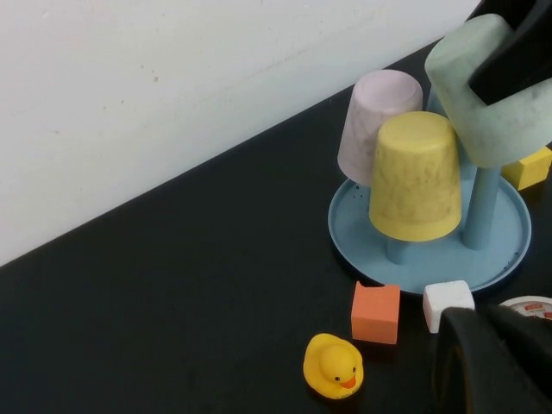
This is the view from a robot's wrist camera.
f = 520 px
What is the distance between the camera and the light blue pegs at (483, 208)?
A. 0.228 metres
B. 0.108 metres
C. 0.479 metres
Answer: C.
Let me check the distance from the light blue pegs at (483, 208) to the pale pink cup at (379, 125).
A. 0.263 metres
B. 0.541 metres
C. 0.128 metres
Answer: C.
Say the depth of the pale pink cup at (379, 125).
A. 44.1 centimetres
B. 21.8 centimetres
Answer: A.
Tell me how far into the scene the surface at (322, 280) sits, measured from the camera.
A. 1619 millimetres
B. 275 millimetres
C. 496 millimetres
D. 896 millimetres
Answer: C.
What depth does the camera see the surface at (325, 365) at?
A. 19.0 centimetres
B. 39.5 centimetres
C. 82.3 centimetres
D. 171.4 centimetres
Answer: B.
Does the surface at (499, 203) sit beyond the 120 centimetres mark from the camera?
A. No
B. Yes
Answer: A.
